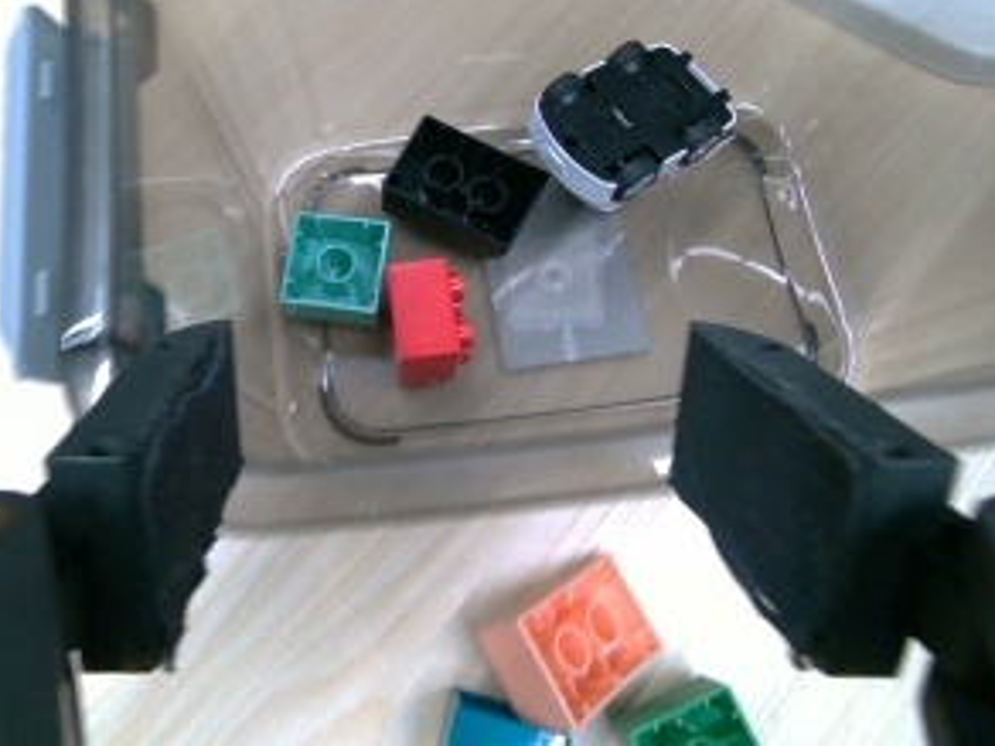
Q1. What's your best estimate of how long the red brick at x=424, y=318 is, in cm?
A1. I'd put the red brick at x=424, y=318 at 4 cm.

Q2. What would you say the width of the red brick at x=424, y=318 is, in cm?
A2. 2 cm wide.

